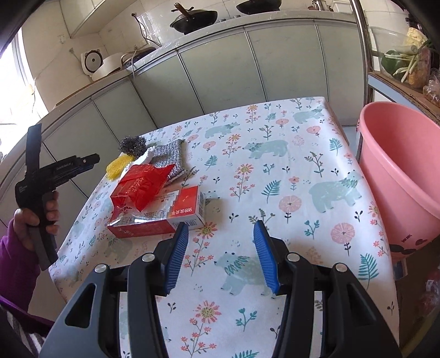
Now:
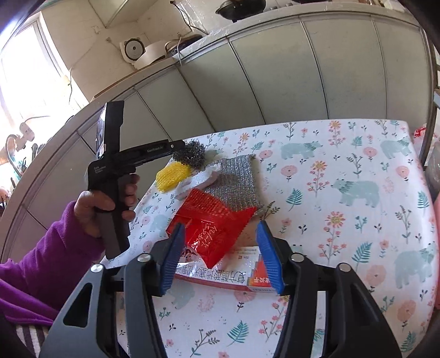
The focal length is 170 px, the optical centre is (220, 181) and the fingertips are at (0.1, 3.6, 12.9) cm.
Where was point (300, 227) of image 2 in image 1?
[214, 179]
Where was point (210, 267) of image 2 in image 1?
[139, 210]
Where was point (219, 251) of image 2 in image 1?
[145, 197]
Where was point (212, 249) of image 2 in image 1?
[139, 195]
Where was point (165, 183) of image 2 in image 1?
[114, 172]
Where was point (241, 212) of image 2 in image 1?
[163, 168]
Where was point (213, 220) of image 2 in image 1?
[142, 174]
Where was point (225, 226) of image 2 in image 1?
[151, 178]
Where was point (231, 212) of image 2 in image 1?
[156, 168]
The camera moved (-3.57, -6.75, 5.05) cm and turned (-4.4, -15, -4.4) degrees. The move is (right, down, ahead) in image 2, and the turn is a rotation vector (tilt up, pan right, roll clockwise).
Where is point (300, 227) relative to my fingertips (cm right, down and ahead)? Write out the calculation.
Same point in image 1: (214, 179)
Lens distortion: too large to triangulate
Depth ≈ 16.3 cm
Right of the camera ≈ 8.6 cm
Down from the camera ≈ 4.9 cm
From the fingertips = (right, down, depth) − fingertips = (8.6, 4.9, 16.3) − (0.1, 3.6, 12.9) = (8.5, 1.3, 3.4) cm
Between the fingers? no
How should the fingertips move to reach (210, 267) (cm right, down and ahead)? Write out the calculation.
Same point in image 1: (139, 210)
Lens distortion: too large to triangulate
Depth ≈ 14.2 cm
Right of the camera ≈ -1.0 cm
Down from the camera ≈ 7.9 cm
From the fingertips = (right, down, depth) − fingertips = (-1.0, 7.9, 14.2) − (0.1, 3.6, 12.9) = (-1.1, 4.3, 1.3) cm
Between the fingers? no
